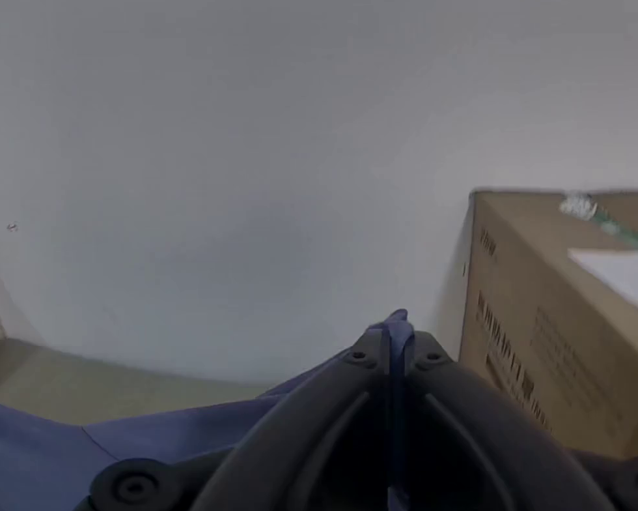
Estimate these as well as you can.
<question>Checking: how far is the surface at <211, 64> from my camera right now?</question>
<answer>0.675 m.</answer>
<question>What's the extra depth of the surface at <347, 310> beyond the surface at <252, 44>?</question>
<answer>0.216 m.</answer>
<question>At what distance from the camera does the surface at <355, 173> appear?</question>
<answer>0.739 m.</answer>
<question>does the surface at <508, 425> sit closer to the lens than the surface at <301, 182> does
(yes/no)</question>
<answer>Yes.</answer>
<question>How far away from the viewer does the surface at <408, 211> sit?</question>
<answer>0.762 m.</answer>
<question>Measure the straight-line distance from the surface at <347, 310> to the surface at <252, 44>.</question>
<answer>0.616 m.</answer>
